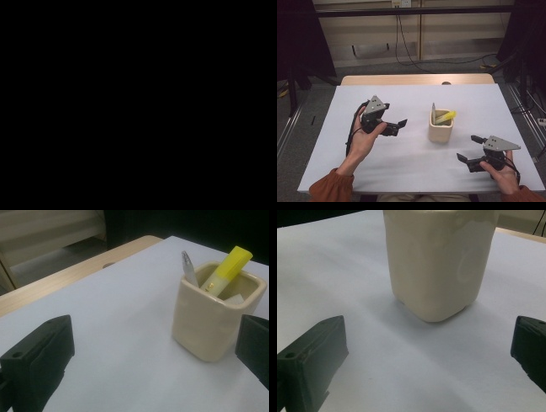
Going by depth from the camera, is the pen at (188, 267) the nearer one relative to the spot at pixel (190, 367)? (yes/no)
yes
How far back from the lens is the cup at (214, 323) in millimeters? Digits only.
201
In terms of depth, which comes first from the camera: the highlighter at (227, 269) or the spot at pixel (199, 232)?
highlighter at (227, 269)
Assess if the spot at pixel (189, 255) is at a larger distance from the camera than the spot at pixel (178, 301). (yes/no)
yes
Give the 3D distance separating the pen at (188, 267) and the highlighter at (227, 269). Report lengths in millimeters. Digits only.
56
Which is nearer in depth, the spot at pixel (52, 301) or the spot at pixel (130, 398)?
spot at pixel (130, 398)
